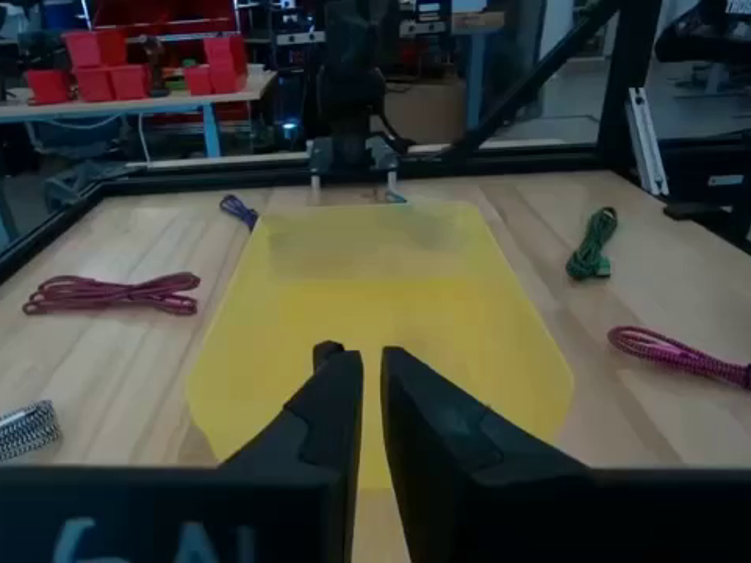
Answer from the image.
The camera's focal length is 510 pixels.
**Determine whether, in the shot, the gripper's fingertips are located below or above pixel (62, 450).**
above

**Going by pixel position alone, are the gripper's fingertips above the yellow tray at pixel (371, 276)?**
no

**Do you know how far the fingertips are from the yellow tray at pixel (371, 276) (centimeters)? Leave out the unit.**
36

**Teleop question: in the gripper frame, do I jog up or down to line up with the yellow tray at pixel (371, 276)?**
down

